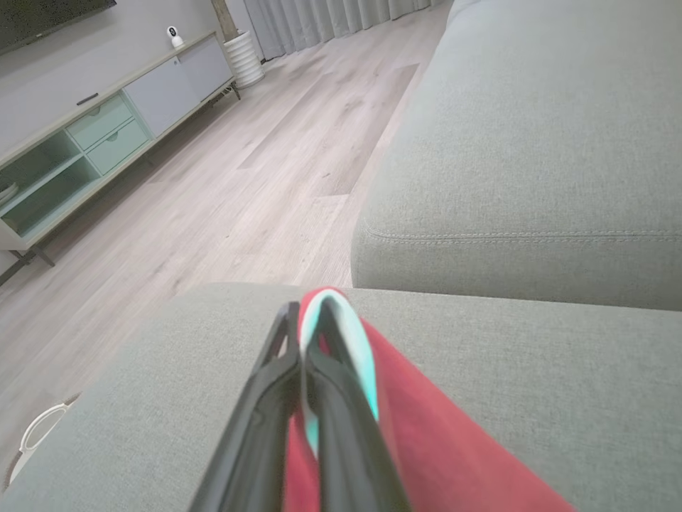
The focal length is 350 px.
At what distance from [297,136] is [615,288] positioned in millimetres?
1636

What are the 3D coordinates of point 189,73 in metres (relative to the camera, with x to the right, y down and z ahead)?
(-1.029, -1.240, 2.354)

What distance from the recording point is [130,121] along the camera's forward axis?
1.975 m

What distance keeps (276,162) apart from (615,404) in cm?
158.1

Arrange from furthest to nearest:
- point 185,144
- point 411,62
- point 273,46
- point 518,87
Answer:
point 273,46
point 185,144
point 411,62
point 518,87

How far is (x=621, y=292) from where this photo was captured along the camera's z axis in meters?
0.374

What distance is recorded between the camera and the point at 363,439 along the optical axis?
2.35 inches

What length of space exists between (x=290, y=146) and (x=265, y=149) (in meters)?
0.165

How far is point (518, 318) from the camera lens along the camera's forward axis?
0.291m

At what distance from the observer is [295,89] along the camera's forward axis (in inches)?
97.72

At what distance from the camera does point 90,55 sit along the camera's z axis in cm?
204.9

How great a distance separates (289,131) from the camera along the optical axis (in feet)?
6.183

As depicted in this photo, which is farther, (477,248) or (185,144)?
(185,144)

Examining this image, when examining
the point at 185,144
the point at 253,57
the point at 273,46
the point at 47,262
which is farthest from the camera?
the point at 273,46

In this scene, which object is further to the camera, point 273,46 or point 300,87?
point 273,46

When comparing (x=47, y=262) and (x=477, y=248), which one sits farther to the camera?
(x=47, y=262)

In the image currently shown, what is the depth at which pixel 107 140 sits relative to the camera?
185.1cm

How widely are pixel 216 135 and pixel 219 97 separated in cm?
91.5

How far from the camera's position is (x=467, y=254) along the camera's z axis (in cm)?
42.7

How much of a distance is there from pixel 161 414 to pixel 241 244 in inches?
36.77

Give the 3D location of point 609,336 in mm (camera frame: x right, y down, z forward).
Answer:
(186, 56, 257)

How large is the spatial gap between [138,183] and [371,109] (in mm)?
1479

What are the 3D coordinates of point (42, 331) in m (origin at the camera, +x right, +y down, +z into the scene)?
(-1.129, 0.280, 1.174)
